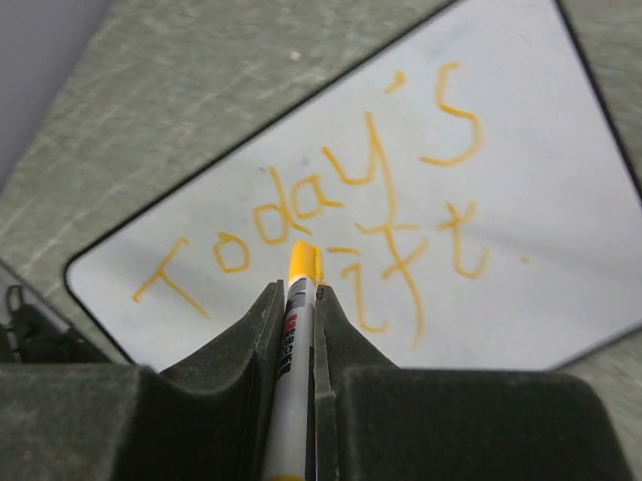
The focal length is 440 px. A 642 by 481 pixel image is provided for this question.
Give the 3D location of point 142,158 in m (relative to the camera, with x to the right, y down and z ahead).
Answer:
(-0.236, -0.108, 0.572)

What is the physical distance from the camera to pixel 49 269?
584 mm

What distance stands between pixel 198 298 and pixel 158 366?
0.07 metres

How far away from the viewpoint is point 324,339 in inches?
3.71

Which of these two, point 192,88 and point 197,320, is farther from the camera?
point 192,88

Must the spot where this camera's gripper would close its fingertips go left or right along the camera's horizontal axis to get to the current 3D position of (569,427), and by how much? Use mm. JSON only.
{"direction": "right", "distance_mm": 25}

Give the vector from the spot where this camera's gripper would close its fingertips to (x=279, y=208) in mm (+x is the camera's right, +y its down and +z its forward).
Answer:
(-24, -42, 178)

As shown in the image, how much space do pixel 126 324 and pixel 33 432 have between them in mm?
359

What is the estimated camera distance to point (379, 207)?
0.33m

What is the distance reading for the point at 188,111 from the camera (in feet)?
1.85

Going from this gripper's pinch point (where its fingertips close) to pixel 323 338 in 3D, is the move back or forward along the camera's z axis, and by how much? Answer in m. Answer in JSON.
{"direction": "back", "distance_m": 0.054}

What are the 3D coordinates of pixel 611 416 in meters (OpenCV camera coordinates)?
(0.250, 0.151, 0.373)

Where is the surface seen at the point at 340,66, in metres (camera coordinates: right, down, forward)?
(0.023, -0.205, 0.512)

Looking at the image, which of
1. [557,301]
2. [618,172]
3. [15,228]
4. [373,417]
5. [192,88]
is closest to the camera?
[373,417]

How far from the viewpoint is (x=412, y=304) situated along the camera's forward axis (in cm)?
35.0

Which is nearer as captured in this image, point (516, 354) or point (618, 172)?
point (618, 172)

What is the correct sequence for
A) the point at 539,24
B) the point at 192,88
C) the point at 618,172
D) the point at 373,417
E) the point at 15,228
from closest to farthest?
the point at 373,417 < the point at 539,24 < the point at 618,172 < the point at 192,88 < the point at 15,228

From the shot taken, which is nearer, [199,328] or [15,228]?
[199,328]

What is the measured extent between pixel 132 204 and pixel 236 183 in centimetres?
30.2

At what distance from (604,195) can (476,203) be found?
9.4cm

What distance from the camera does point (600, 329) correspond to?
0.35 metres

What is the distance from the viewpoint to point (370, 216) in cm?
32.8

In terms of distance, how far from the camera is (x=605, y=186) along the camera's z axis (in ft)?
1.05

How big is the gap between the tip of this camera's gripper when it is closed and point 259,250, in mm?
192

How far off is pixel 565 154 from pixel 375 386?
0.34 m

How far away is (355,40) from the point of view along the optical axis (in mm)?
513

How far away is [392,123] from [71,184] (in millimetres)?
494
